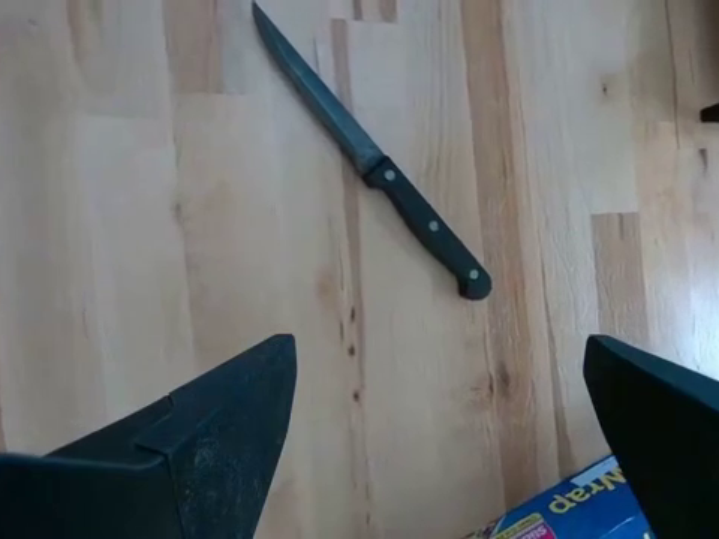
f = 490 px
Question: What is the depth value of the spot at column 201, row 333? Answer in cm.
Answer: 26.6 cm

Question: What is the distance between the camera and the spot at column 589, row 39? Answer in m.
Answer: 0.331 m

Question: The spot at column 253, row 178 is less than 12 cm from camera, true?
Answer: Nope

